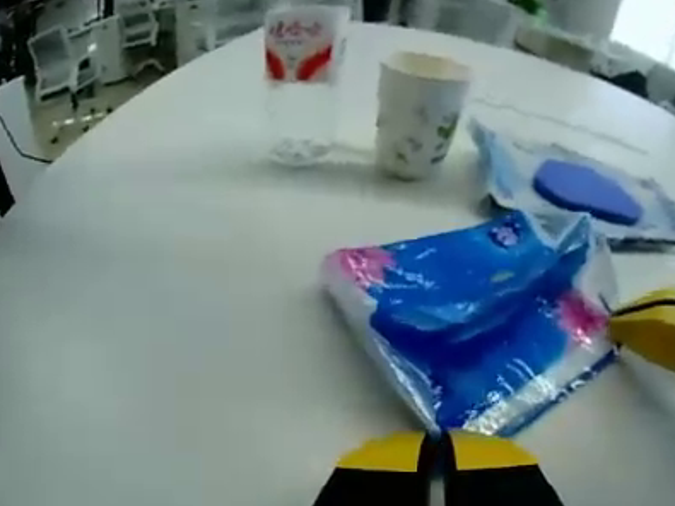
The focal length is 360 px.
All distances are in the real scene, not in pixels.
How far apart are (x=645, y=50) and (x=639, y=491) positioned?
4.21 m

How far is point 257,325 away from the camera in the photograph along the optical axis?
0.16 meters

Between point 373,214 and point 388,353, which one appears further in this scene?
point 373,214

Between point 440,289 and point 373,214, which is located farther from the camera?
point 373,214

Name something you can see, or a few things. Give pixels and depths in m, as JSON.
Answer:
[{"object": "red label", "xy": [305, 45], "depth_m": 0.199}, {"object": "soft blue-and-pink plastic pack", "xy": [472, 315], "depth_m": 0.142}]

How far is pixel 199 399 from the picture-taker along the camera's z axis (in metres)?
0.14

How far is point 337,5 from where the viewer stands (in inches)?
7.44

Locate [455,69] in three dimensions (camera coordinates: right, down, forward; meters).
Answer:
(0.078, -0.136, 0.232)

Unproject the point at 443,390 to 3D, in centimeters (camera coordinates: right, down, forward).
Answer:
(3.8, 5.2, 12.5)

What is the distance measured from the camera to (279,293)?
17.7cm

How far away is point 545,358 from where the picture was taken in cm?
14.0

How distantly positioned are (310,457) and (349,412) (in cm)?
2.4

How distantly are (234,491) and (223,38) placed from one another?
2786 millimetres

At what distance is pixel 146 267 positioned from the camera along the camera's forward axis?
188mm

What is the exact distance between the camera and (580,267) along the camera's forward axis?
0.549ft

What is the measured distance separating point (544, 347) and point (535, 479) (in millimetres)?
95

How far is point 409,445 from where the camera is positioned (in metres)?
0.09

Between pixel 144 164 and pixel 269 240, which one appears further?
pixel 144 164
